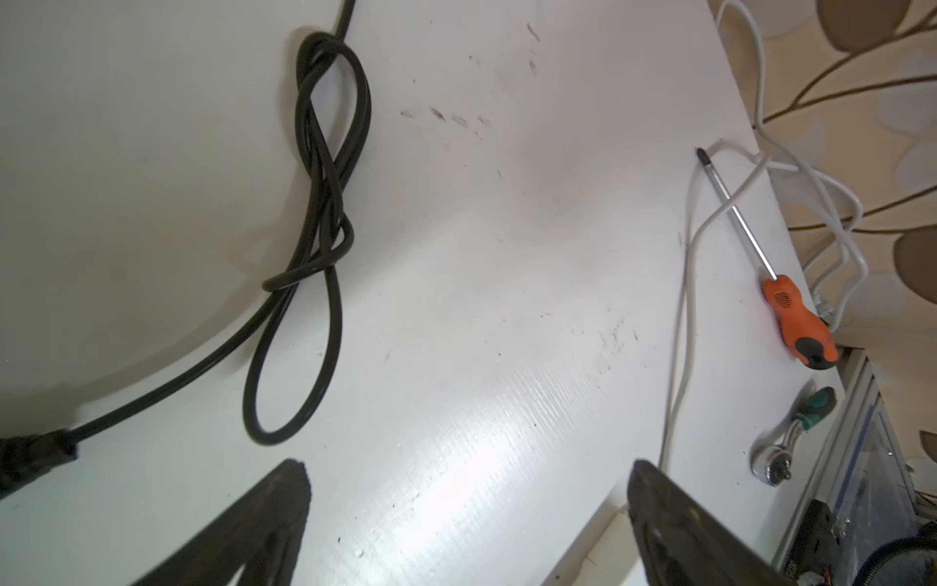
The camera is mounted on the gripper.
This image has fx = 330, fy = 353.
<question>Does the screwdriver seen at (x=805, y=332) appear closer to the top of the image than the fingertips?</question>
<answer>yes</answer>
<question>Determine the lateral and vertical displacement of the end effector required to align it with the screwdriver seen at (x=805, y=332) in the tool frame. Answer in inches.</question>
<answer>13.3 right, then 3.6 down</answer>
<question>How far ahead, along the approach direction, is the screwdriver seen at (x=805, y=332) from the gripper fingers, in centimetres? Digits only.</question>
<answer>21.0</answer>
